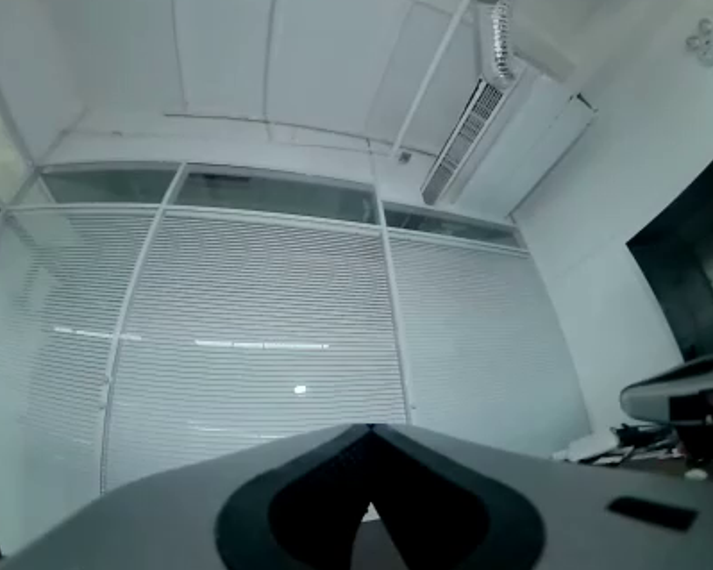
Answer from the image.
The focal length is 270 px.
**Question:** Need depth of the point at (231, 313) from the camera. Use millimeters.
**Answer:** Roughly 1169 mm.

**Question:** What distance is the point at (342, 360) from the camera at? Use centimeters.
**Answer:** 120.0 cm, roughly.

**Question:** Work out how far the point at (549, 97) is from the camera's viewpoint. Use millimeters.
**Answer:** 1177 mm.

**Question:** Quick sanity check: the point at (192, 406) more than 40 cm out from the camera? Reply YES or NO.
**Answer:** YES

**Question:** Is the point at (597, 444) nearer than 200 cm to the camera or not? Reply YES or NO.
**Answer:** YES

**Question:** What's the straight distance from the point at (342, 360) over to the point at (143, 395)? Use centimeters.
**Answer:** ~86.0 cm

